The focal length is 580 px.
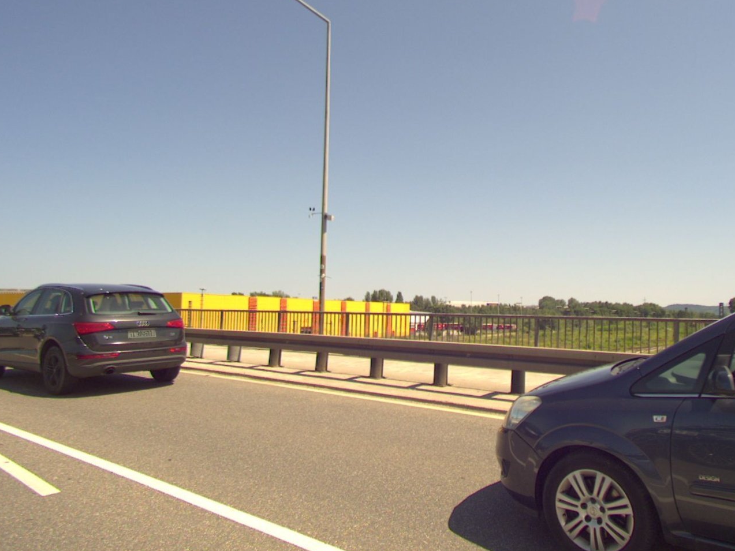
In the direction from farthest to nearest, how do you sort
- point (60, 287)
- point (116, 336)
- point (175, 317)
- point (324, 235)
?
point (324, 235), point (60, 287), point (175, 317), point (116, 336)

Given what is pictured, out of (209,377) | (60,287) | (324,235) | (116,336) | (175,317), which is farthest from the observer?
(324,235)

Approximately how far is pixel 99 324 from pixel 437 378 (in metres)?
5.01

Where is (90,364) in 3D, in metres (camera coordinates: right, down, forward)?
(-3.72, 1.17, 8.26)

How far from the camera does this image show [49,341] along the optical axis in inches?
353

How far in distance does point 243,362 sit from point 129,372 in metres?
4.27

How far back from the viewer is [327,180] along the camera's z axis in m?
15.0

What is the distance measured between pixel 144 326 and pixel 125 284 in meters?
1.64

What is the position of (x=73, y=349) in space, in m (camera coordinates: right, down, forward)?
(-4.10, 1.02, 8.59)

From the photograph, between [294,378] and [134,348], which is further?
[294,378]

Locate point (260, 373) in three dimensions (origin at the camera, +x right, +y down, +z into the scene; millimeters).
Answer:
(-1891, 1706, 10619)

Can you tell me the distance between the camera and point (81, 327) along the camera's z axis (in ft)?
28.1

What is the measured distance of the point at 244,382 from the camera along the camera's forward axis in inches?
393

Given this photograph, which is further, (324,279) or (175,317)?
(324,279)

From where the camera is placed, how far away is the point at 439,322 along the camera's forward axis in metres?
12.0

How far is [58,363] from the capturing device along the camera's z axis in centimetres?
885

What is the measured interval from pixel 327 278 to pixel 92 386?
277 inches

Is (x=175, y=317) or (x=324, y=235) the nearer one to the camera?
(x=175, y=317)

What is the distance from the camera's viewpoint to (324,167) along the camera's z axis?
1499cm

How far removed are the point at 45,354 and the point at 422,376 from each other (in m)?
5.76

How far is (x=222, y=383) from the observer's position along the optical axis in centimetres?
996

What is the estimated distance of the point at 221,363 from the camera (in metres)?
12.4

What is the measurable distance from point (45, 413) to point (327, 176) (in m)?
8.92
